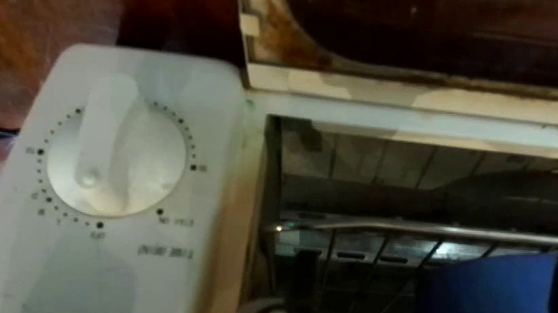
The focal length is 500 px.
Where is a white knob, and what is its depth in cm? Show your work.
Location: (117, 149)
Opposite edges: (67, 203), (159, 111)
Span in pixels = sqrt((159 - 67)^2 + (203 - 111)^2) = 130 px
Physical span: about 3.9 cm
Depth = focal length * physical span / span in pixels = 500 * 3.9 / 130 = 15.0 cm
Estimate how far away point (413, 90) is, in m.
0.170
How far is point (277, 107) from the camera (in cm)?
17.6
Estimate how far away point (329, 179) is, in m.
0.246
